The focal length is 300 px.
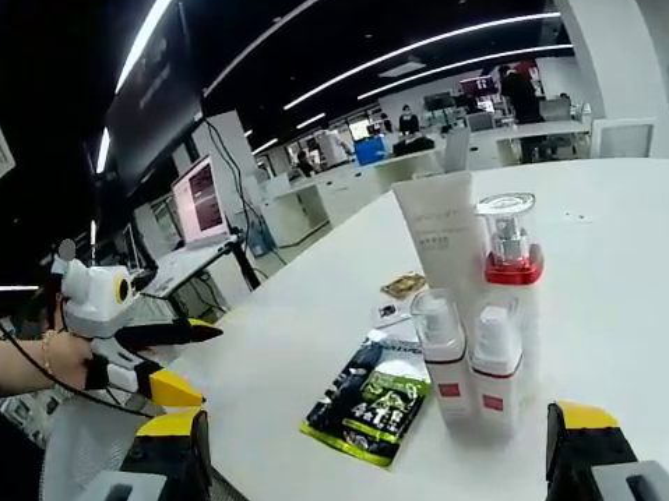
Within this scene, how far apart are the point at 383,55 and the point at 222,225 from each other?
476.7 cm

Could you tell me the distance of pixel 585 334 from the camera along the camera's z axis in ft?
0.681

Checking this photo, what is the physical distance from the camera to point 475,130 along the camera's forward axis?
353.1cm

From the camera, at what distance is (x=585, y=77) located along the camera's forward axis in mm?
1645

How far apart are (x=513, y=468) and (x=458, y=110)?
5.147m

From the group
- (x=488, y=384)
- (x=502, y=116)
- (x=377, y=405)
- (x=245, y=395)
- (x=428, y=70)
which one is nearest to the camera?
(x=488, y=384)

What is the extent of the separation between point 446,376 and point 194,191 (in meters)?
0.859

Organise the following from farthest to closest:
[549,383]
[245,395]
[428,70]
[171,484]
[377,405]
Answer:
[428,70], [245,395], [377,405], [549,383], [171,484]

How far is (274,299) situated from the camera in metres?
0.624

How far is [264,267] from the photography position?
3.539 m

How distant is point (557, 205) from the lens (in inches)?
19.41

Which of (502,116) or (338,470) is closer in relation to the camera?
(338,470)

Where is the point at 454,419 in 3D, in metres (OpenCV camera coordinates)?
(0.094, 0.136, 0.196)

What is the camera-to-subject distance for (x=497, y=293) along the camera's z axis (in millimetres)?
166

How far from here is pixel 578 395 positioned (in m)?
0.159

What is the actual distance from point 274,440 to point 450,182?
0.967ft

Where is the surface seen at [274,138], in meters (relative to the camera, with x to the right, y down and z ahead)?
(-1.241, -2.238, 5.561)

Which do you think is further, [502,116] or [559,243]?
[502,116]

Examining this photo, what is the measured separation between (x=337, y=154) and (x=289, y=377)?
15.771 ft

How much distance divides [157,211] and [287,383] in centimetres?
499.5

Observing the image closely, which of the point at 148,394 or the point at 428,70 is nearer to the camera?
the point at 148,394

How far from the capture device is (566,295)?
27.0 centimetres

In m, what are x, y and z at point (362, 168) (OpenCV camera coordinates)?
(0.257, -0.815, 2.831)
